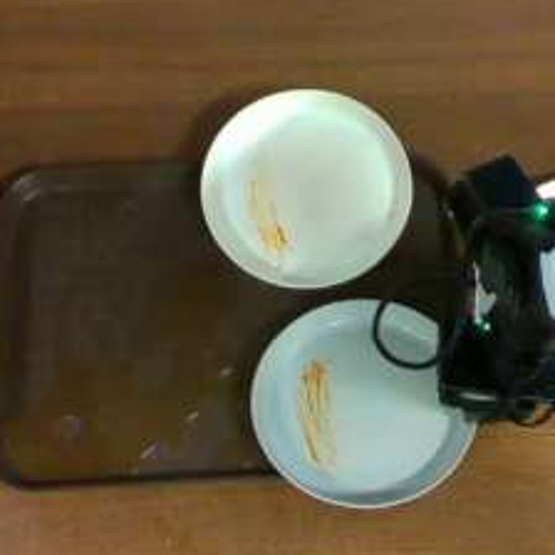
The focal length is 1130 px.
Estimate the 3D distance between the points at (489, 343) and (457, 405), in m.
0.058
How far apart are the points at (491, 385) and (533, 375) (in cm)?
3.5
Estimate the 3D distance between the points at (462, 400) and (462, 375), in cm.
1.8
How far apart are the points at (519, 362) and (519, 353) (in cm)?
1.2
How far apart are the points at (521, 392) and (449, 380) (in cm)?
5.3
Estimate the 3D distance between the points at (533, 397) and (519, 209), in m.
0.149
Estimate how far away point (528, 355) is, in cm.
78.2
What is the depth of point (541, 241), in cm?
65.5
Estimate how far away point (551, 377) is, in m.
0.830
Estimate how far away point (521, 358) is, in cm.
77.8
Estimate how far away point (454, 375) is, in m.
0.816
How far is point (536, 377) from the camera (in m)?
0.802
